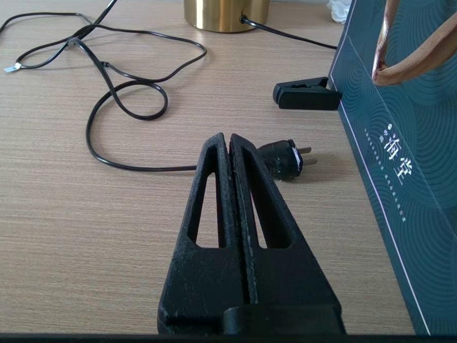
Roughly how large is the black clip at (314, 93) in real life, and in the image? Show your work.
Physical size ≈ 6.7 cm
Endpoints: (273, 93), (341, 93)
Apparent size = 341 - 273 = 68 px
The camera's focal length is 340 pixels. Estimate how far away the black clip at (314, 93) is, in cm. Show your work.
Depth = focal length × physical size / apparent size = 340 × 6.7 / 68 = 33.5 cm
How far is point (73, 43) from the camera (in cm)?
43.5
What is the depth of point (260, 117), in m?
0.336
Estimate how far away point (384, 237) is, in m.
0.233
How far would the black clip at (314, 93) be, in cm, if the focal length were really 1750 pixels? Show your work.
Depth = focal length × physical size / apparent size = 1750 × 6.7 / 68 = 172.4 cm
